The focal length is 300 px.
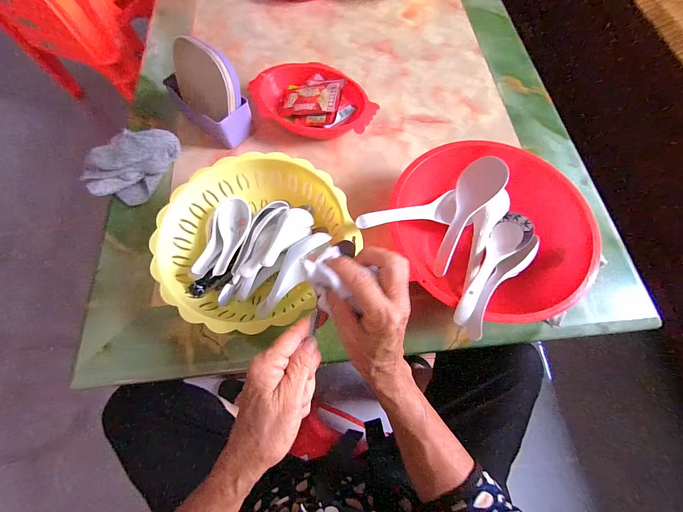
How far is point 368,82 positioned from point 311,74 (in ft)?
0.372

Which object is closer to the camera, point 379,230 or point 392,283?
point 392,283

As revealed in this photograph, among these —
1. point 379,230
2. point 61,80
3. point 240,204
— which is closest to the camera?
point 379,230

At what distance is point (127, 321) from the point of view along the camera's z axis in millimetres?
406

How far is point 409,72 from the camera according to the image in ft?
1.914

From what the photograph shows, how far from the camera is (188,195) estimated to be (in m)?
0.414

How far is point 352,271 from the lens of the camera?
9.98 inches

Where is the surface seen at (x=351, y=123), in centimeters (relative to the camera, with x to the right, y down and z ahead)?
(1.7, -21.6, 48.4)

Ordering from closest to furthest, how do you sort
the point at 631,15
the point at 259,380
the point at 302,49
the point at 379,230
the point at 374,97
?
the point at 259,380 → the point at 379,230 → the point at 374,97 → the point at 302,49 → the point at 631,15

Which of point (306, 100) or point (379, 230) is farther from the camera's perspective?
point (306, 100)

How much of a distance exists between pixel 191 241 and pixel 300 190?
6.73 inches

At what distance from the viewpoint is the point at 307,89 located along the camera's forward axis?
51.4cm

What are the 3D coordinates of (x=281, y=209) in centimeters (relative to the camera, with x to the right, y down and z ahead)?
(-8.4, -6.4, 41.5)

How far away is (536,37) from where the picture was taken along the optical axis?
1033mm

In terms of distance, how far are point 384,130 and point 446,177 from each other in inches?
6.50

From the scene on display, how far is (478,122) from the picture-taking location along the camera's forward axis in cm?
52.5

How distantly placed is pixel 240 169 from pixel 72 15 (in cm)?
89.5

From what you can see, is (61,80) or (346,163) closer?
(346,163)

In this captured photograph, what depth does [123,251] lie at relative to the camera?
44.5cm

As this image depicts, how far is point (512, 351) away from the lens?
1.562 ft

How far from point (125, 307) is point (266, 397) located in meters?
0.311

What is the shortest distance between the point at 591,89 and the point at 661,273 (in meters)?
0.564

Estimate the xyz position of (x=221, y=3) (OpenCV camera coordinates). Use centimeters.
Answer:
(-27.5, -58.0, 67.9)
